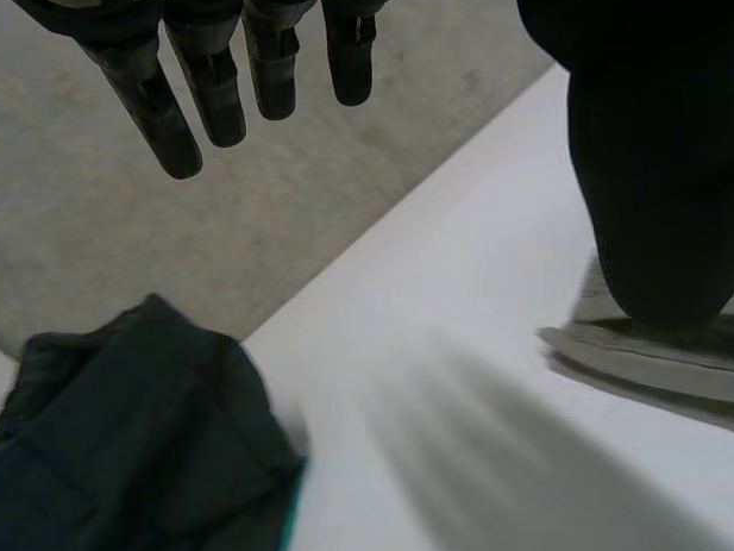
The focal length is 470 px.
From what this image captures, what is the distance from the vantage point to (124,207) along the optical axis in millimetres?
644

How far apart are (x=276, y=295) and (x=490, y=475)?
0.530 m

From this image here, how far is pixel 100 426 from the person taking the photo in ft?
0.820

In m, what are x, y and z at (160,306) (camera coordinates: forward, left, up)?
(0.292, 0.130, -0.019)

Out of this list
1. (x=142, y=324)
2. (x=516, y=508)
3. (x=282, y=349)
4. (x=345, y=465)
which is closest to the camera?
(x=516, y=508)

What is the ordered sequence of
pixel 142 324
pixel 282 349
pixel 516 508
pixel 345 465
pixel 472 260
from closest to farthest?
pixel 516 508 < pixel 142 324 < pixel 345 465 < pixel 472 260 < pixel 282 349

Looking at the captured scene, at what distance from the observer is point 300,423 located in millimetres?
425

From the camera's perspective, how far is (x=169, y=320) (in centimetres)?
29.2

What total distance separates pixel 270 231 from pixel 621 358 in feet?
1.804

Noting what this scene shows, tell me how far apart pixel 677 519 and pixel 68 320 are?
0.726 metres

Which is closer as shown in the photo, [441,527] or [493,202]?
[441,527]

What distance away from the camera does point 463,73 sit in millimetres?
734

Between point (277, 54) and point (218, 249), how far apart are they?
616mm

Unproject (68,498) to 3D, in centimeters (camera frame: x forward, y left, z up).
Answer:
(23.3, 15.2, -11.3)

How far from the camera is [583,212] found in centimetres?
38.2

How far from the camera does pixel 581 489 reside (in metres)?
0.215

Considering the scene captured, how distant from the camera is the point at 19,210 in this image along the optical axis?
61.0 cm

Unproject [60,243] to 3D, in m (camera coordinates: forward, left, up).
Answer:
(0.632, 0.419, 0.044)

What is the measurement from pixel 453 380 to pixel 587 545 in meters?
0.146

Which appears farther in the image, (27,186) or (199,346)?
(27,186)

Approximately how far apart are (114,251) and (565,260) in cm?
58.8

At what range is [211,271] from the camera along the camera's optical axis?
2.286 feet

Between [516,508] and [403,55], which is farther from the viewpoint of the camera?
[403,55]
